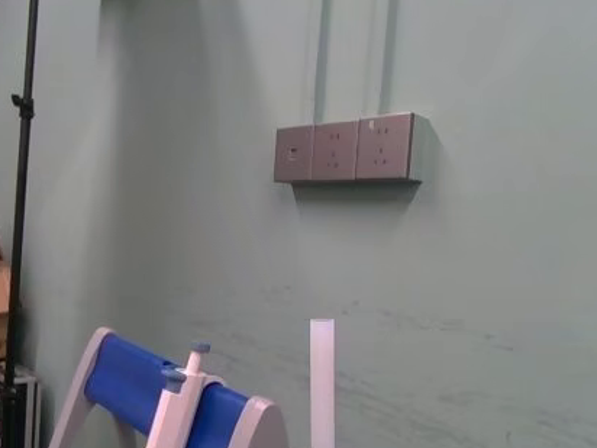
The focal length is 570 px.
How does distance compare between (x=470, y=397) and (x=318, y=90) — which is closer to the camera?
(x=470, y=397)

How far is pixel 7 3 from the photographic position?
217.8 cm

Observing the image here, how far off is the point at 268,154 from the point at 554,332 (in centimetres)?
55.8

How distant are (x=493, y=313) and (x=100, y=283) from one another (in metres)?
1.048

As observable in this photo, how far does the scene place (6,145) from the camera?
2.092m

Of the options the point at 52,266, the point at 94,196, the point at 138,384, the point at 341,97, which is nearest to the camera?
the point at 138,384

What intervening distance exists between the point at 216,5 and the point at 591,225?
0.840 meters

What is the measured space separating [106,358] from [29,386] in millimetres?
1163

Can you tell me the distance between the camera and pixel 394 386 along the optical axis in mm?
777

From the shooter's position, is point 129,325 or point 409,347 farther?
point 129,325

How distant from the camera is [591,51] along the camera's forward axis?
0.643 metres

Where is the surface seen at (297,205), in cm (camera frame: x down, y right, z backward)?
(-3.0, -0.2, -94.4)

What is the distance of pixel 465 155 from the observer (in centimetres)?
73.7

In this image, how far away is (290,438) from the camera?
2.966 ft

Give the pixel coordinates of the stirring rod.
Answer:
[320, 384]

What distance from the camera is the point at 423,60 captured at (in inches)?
31.41

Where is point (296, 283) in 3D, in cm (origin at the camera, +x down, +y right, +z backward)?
(9.8, -0.4, -93.0)

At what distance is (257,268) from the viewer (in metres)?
1.002
